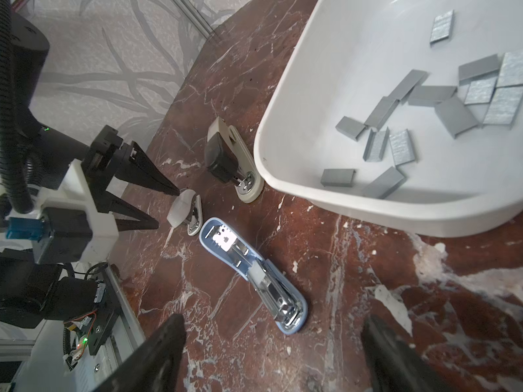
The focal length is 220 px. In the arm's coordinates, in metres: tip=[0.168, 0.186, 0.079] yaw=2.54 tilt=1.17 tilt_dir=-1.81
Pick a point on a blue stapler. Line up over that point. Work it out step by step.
Blue stapler: pixel (253, 275)
Going straight down, the gripper lands at: (340, 332)
Error right in the picture ≈ -0.064 m
Error up in the picture ≈ 0.041 m
Picture right, in the arm's axes = (cos(yaw), sin(yaw)) = (cos(2.54), sin(2.54)) = (-0.824, 0.566)
Picture up, in the arm's axes = (-sin(yaw), cos(yaw)) = (-0.566, -0.824)
Move = error right × picture right + error up × picture up = -0.064 × (-0.824, 0.566) + 0.041 × (-0.566, -0.824) = (0.030, -0.070) m
New position = tip + move = (0.168, 0.186) + (0.030, -0.070) = (0.198, 0.116) m
Distance to move = √(0.030² + (-0.070)²) = 0.076 m
Already lined up (within 0.02 m)? 0.076 ≥ 0.02, so no
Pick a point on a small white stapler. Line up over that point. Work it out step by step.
Small white stapler: pixel (182, 206)
Going straight down, the gripper lands at: (340, 332)
Error right in the picture ≈ -0.176 m
Error up in the picture ≈ 0.139 m
Picture right, in the arm's axes = (cos(yaw), sin(yaw)) = (cos(2.54), sin(2.54)) = (-0.824, 0.566)
Picture up, in the arm's axes = (-sin(yaw), cos(yaw)) = (-0.566, -0.824)
Move = error right × picture right + error up × picture up = -0.176 × (-0.824, 0.566) + 0.139 × (-0.566, -0.824) = (0.066, -0.214) m
New position = tip + move = (0.168, 0.186) + (0.066, -0.214) = (0.234, -0.028) m
Distance to move = √(0.066² + (-0.214)²) = 0.224 m
Already lined up (within 0.02 m)? 0.224 ≥ 0.02, so no
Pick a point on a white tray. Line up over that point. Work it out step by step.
White tray: pixel (270, 136)
Going straight down, the gripper lands at: (340, 332)
Error right in the picture ≈ -0.010 m
Error up in the picture ≈ 0.126 m
Picture right, in the arm's axes = (cos(yaw), sin(yaw)) = (cos(2.54), sin(2.54)) = (-0.824, 0.566)
Picture up, in the arm's axes = (-sin(yaw), cos(yaw)) = (-0.566, -0.824)
Move = error right × picture right + error up × picture up = -0.010 × (-0.824, 0.566) + 0.126 × (-0.566, -0.824) = (-0.063, -0.109) m
New position = tip + move = (0.168, 0.186) + (-0.063, -0.109) = (0.105, 0.077) m
Distance to move = √((-0.063)² + (-0.109)²) = 0.126 m
Already lined up (within 0.02 m)? 0.126 ≥ 0.02, so no
